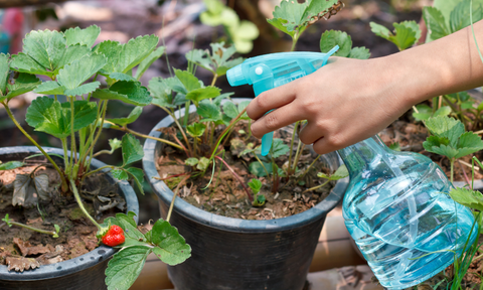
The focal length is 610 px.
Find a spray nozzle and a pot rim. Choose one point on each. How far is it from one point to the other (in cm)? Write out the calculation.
Spray nozzle: pixel (276, 74), depth ≈ 51.4 cm
Pot rim: pixel (231, 221), depth ≈ 55.3 cm
Difference across the image ≈ 13.5 cm
Depth difference = 55.3 - 51.4 = 3.9 cm
Straight-line distance = √(difference across the image² + depth difference²) = √(13.5² + 3.9²) = 14.1 cm
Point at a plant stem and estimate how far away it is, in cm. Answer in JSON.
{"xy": [146, 136], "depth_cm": 63.0}
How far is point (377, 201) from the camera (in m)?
0.553
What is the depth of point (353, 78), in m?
0.473
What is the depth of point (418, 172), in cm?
56.2
